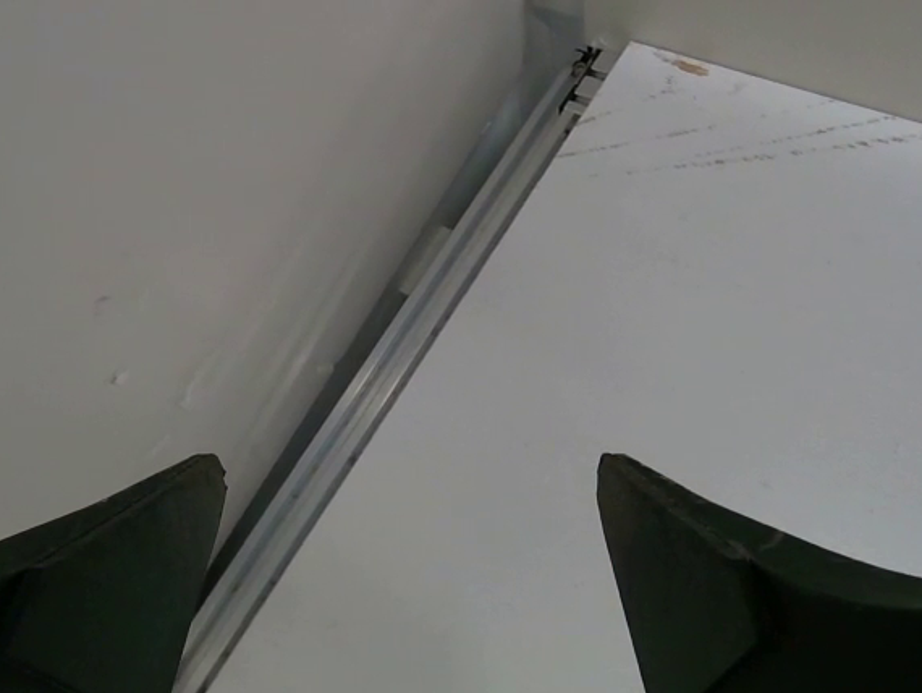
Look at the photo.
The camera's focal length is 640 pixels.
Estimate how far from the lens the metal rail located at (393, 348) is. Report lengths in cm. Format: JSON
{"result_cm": 50.4}
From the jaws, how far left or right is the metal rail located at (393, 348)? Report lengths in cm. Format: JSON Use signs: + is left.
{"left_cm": 2.2}
